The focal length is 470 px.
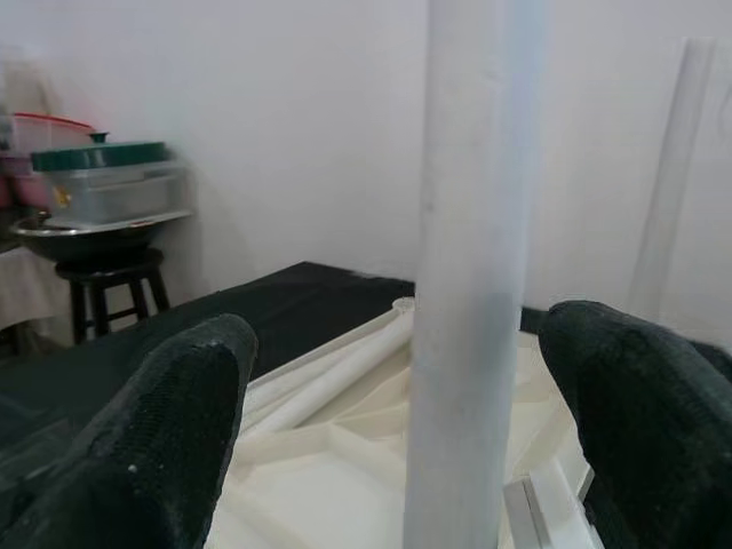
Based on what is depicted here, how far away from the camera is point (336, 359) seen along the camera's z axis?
567 mm

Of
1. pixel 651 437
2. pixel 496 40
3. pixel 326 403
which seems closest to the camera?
pixel 651 437

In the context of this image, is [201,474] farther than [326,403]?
No

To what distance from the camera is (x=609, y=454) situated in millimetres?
75

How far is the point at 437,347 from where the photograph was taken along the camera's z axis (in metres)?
0.103

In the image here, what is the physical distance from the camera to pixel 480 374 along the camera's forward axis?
0.101 m

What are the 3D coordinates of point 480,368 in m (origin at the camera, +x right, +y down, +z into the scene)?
(0.024, 0.021, 0.100)

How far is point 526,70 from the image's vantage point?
0.310ft

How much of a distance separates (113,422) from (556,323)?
3.09 inches

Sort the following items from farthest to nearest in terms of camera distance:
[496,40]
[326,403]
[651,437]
[326,403] > [496,40] > [651,437]

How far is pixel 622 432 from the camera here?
7.2cm

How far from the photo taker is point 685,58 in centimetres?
55.1

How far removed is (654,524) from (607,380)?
0.021m

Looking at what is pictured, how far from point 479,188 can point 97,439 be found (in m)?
0.079

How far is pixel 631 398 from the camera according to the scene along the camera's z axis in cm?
7.0

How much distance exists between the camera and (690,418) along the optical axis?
6.1 centimetres

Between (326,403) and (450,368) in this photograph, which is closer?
(450,368)

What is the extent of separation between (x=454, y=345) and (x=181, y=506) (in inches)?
2.38

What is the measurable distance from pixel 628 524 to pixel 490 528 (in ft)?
0.156

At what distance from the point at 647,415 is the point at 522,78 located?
0.067 m

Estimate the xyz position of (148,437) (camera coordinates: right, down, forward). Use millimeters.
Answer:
(-29, 22, 62)

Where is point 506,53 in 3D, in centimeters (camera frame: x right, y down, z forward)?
(2.8, -4.4, 9.3)

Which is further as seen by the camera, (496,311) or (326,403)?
(326,403)
